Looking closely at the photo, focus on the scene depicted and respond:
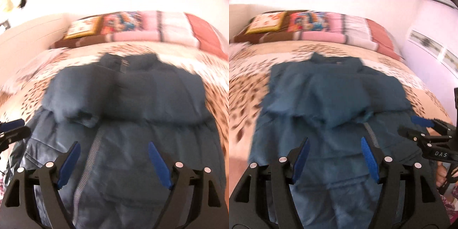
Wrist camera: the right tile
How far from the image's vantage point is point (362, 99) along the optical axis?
27.1 centimetres

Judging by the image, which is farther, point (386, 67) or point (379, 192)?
point (386, 67)

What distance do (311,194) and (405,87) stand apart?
668 millimetres

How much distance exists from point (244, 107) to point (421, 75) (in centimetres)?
204.4

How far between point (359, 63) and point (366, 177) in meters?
0.453

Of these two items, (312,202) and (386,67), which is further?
(386,67)

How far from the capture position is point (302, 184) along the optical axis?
0.455 feet

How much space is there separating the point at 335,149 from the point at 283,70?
0.243 m

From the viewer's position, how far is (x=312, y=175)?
15.4 cm

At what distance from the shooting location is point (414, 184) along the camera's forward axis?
4.9cm

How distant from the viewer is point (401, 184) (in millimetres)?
185

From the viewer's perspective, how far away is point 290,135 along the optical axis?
0.189 metres

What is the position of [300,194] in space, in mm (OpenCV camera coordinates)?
(-67, 131, 128)

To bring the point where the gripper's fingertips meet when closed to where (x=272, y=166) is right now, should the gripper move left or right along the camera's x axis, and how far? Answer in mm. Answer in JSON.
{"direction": "left", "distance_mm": 40}

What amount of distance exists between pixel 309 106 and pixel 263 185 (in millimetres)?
179

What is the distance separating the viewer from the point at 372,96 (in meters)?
0.313

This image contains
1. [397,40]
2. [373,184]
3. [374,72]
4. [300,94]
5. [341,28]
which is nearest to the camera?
[373,184]

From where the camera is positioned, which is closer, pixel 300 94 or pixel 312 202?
pixel 312 202

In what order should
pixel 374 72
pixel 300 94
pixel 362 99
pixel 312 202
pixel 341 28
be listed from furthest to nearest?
pixel 341 28 → pixel 374 72 → pixel 362 99 → pixel 300 94 → pixel 312 202

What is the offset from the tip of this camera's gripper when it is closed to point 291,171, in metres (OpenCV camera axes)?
(-0.027, 0.008, -0.068)

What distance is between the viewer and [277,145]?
17.1 cm

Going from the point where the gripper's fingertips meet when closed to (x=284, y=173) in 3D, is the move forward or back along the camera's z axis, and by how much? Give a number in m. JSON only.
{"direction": "back", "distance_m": 0.073}

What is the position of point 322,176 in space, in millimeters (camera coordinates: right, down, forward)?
(-34, 106, 158)

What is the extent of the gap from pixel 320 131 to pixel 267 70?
356mm

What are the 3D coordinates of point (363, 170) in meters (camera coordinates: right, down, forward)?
(0.040, 0.105, 0.181)

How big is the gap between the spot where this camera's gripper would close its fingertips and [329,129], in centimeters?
9.6

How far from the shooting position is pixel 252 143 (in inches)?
5.94
